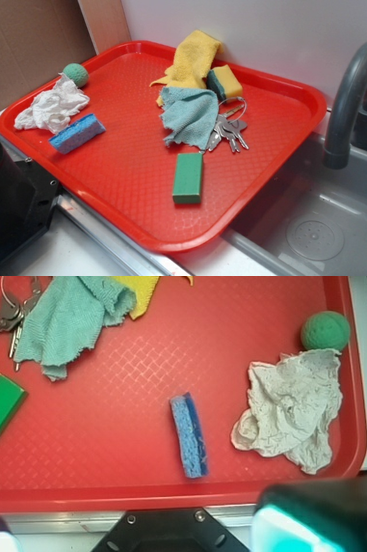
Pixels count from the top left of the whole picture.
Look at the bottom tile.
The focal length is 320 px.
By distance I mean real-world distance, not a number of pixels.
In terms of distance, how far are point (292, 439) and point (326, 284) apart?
171mm

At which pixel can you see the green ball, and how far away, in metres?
(326, 331), 0.315 metres

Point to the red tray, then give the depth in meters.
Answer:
(136, 482), 0.300 meters

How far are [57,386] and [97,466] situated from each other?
0.088 meters

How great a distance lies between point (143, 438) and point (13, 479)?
0.432ft

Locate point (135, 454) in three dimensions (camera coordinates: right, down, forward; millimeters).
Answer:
(-46, 39, 303)

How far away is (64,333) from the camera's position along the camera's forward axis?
0.949 ft

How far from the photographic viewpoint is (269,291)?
1.123ft

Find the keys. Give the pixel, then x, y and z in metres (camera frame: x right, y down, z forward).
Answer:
(7,314), at (-0.174, -0.100, 0.294)

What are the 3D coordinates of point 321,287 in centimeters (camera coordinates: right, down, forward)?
(14.9, -13.5, 35.1)

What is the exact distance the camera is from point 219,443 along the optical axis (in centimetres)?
31.6

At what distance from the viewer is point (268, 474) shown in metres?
0.318

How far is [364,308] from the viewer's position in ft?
1.184

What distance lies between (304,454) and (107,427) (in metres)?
0.192

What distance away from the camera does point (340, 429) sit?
0.329 metres

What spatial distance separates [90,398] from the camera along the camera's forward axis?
0.303 meters

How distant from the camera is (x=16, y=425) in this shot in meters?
0.290
